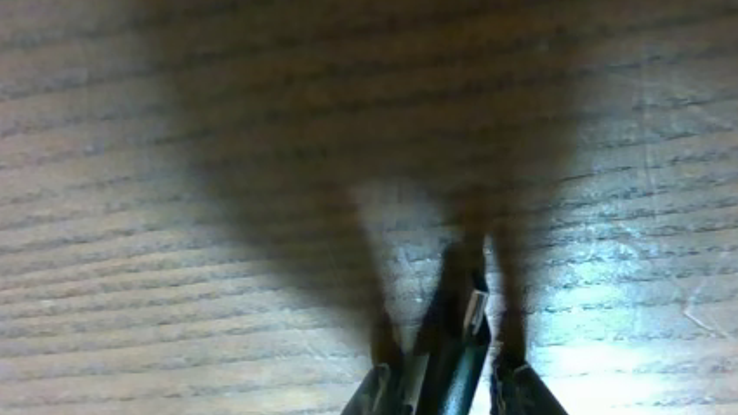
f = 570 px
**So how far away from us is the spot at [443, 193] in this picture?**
About 7.3 cm.

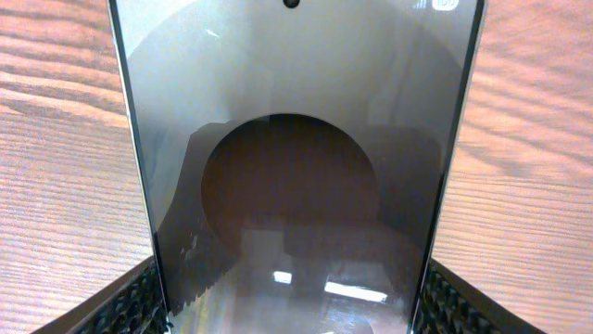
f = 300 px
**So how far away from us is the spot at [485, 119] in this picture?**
About 18.9 cm.

